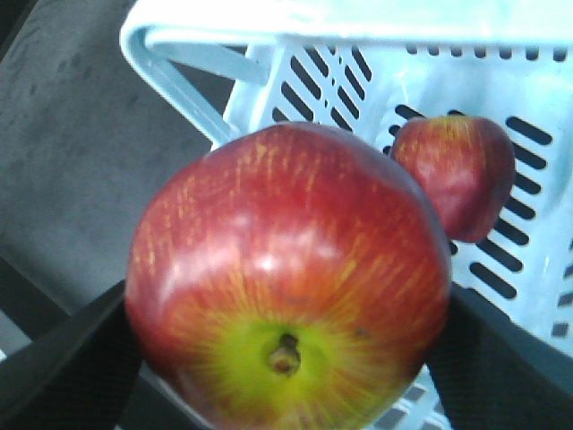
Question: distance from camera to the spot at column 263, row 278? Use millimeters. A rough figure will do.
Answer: 84 millimetres

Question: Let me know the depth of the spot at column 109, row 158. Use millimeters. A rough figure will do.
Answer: 490 millimetres

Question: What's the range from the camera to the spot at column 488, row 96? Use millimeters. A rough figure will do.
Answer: 339 millimetres

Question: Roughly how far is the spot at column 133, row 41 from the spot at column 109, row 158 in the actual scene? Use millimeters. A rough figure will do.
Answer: 369 millimetres

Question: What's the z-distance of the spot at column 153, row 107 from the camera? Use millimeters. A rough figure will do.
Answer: 494 millimetres

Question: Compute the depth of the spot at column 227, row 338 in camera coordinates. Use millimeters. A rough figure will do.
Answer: 90 millimetres

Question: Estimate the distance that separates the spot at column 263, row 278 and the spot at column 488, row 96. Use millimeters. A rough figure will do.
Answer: 313 millimetres

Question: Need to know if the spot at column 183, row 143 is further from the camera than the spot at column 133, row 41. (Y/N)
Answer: Y

